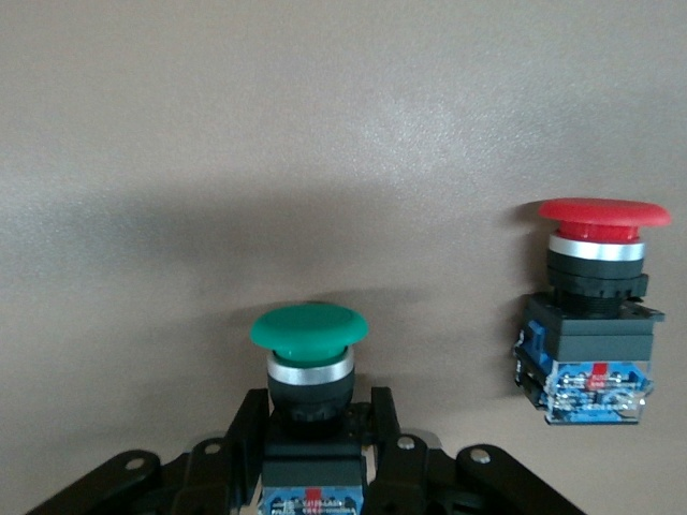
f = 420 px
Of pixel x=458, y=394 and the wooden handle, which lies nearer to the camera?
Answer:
No wooden handle in view, so I can't say.
Taking 0.08m as the threshold, is pixel x=592, y=284 beyond it from the camera? Return a boolean.
Answer:
True
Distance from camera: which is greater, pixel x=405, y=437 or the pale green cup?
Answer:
This image doesn't seem to have a pale green cup in it.
Give a pixel on the green-capped button, and its distance along the optical axis in m.
Answer:
x=309, y=335, 0.128m
Where in the image can you see the red-capped button?
Answer:
x=594, y=311
